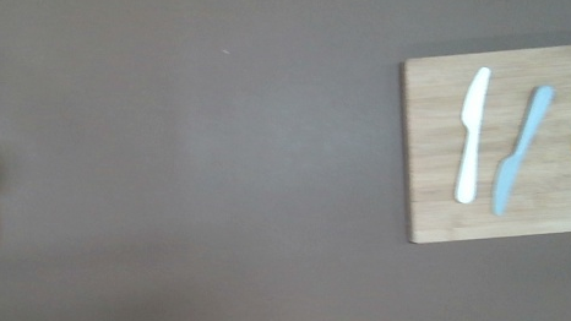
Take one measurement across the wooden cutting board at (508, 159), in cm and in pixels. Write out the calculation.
True size ≈ 23.5 cm
Edge pixels: (501, 52), (514, 234)
Size in the image = √((514 − 501)² + (234 − 52)²) = 182 px
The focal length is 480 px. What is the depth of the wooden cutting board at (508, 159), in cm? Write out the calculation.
Depth = focal length × true size ÷ size in the image = 480 × 23.5 ÷ 182 = 62.0 cm
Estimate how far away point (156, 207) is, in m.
0.636
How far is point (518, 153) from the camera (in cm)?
60.6
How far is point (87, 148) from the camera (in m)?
0.632
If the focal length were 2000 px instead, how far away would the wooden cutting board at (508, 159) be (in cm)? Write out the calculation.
Depth = focal length × true size ÷ size in the image = 2000 × 23.5 ÷ 182 = 258.2 cm
